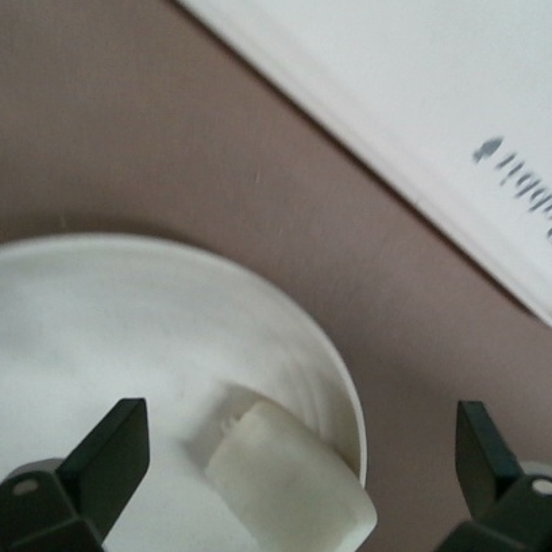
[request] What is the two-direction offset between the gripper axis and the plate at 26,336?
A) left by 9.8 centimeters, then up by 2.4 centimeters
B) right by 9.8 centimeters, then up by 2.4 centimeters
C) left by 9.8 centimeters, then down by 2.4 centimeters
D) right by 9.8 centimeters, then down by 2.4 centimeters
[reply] A)
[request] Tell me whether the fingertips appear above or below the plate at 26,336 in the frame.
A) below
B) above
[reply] A)
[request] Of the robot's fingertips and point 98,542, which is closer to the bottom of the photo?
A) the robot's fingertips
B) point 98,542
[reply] B)
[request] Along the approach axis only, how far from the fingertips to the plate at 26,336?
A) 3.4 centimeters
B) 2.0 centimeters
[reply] B)
